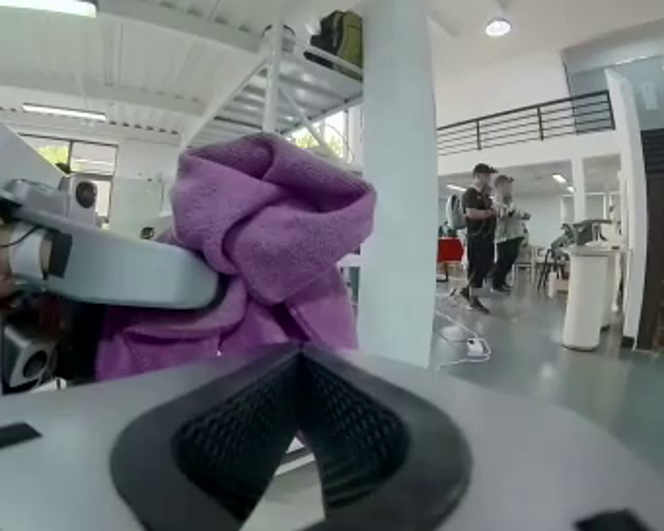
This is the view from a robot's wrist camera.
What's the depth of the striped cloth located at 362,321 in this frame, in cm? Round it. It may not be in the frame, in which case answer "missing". missing
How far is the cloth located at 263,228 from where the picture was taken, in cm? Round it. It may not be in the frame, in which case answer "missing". 13 cm.
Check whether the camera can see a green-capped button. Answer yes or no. No.
